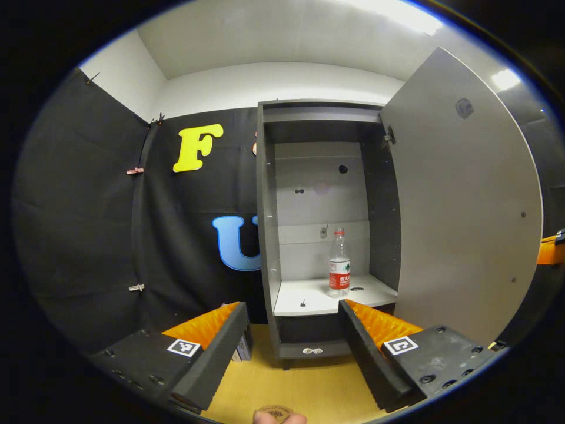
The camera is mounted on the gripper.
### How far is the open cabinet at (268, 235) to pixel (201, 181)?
63.8cm

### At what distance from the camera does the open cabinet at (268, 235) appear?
45.8cm

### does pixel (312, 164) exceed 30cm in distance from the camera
Yes

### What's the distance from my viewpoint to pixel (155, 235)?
83.8cm

